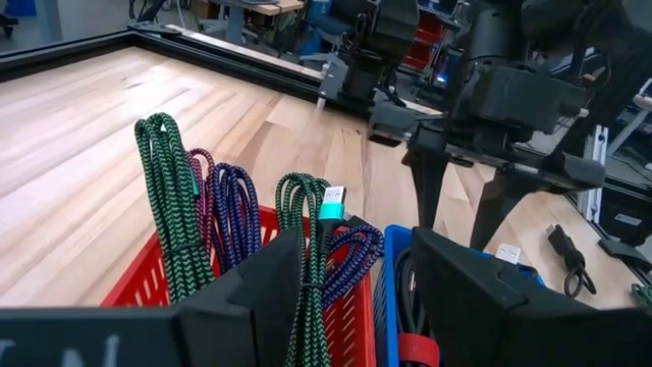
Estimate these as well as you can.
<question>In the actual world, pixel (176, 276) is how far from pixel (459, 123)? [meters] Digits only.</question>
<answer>0.22</answer>
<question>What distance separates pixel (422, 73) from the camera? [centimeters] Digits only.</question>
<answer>347</answer>
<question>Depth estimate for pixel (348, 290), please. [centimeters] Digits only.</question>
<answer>19</answer>
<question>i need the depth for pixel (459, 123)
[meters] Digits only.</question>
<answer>0.25</answer>
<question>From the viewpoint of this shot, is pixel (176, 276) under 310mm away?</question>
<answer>Yes.</answer>
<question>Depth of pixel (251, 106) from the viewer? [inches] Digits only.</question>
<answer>18</answer>
